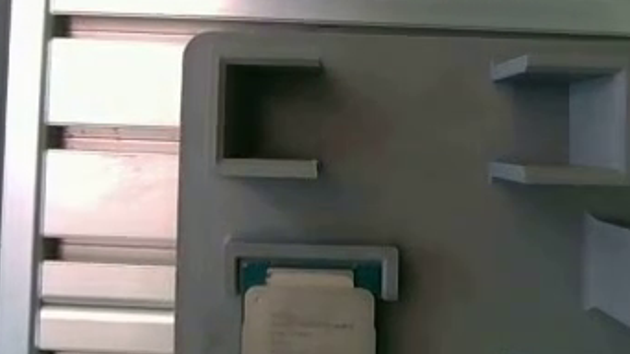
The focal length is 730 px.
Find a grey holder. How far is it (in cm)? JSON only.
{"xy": [571, 100], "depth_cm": 25.2}
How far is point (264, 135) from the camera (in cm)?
25.5
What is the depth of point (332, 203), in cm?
25.4
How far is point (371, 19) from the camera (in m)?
0.26
